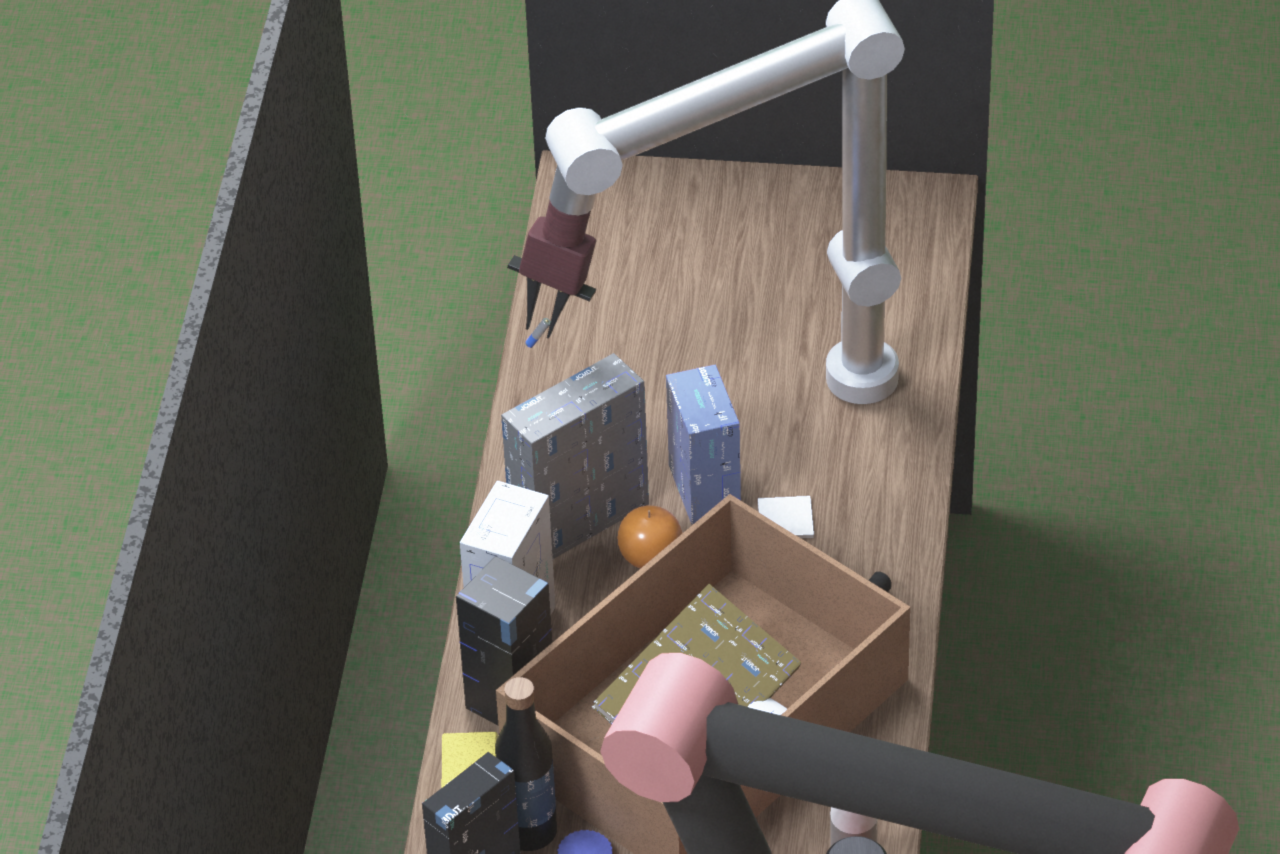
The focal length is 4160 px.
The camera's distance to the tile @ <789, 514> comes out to 15.7ft.
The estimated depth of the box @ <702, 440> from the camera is 15.4ft.
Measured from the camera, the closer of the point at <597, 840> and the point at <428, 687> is the point at <597, 840>.
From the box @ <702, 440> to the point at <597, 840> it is 1.7ft.
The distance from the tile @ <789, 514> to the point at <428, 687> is 2.7ft.
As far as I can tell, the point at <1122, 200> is 19.8ft from the camera.
